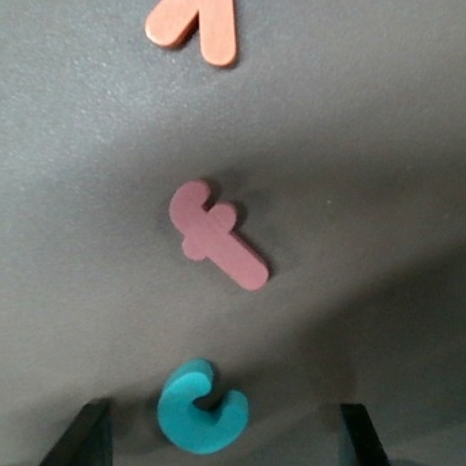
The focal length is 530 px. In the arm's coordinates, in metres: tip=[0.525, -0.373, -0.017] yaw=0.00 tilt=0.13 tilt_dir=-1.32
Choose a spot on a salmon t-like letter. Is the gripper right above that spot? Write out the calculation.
Salmon t-like letter: pixel (217, 235)
Where the gripper would land: (224, 425)
Offset right in the picture: about 0.001 m
Offset up in the picture: about 0.065 m
Picture right, in the arm's axes = (cos(yaw), sin(yaw)) = (cos(0.00), sin(0.00)) = (1.000, 0.000)
Picture up, in the arm's axes = (-sin(yaw), cos(yaw)) = (0.000, 1.000)
Move = offset right * picture right + offset up * picture up = 0.001 * (1.000, 0.000) + 0.065 * (0.000, 1.000) = (0.001, 0.065) m
Target = tip + move = (0.525, -0.373) + (0.001, 0.065) = (0.526, -0.308) m
Distance to move = sqrt(0.001^2 + 0.065^2) = 0.065 m
Lined up (within 0.02 m)? 0.065 >= 0.02, so no
